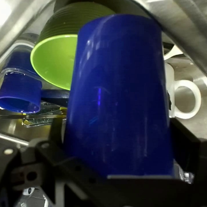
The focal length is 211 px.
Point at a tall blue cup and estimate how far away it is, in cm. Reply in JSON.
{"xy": [118, 71], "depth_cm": 13.1}
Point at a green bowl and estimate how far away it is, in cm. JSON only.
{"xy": [56, 60], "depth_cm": 30.8}
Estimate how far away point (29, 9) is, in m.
0.15
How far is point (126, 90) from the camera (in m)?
0.13
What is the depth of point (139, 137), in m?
0.12
